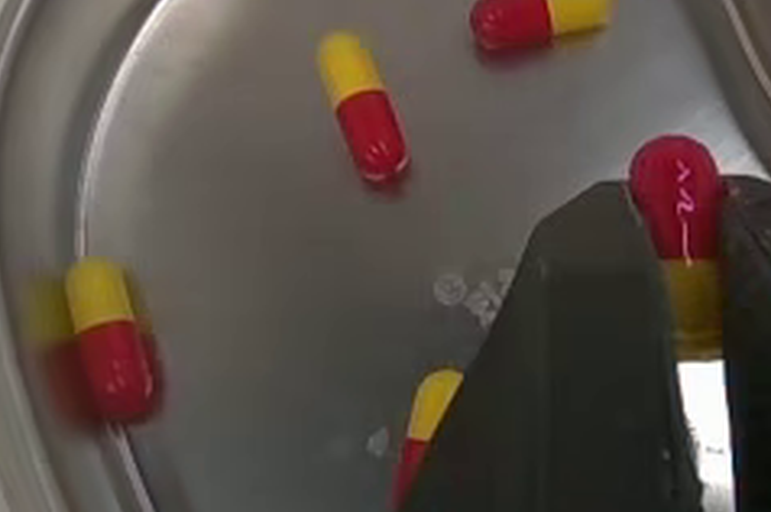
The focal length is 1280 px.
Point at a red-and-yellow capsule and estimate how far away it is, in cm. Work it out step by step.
Location: (118, 358)
Edge pixels: (95, 257), (128, 422)
Size in the image = √((128 - 95)² + (422 - 257)²) = 168 px
Physical size ≈ 2.1 cm
Distance from the camera = focal length · physical size / size in the image = 1280 · 2.1 / 168 = 16.0 cm
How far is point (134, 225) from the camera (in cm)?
17.0
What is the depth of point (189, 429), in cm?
15.8
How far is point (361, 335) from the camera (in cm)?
16.4
